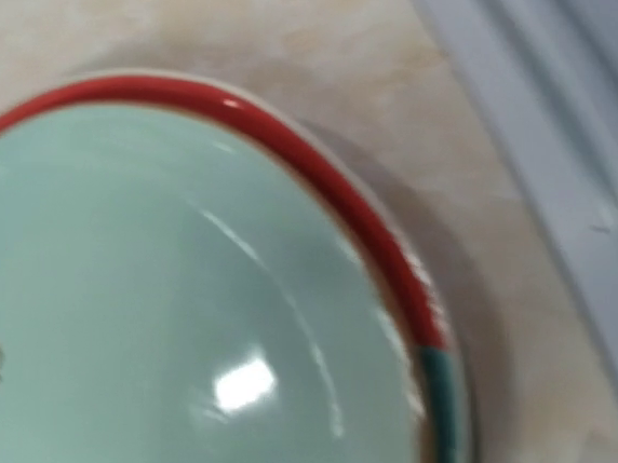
Of the two, the surface at [93, 391] and the surface at [347, 237], the one nearest the camera is the surface at [347, 237].
Of the two, the surface at [116, 62] and the surface at [475, 250], the one nearest the camera is the surface at [475, 250].
The surface at [200, 248] appears at a camera distance of 0.144 m.
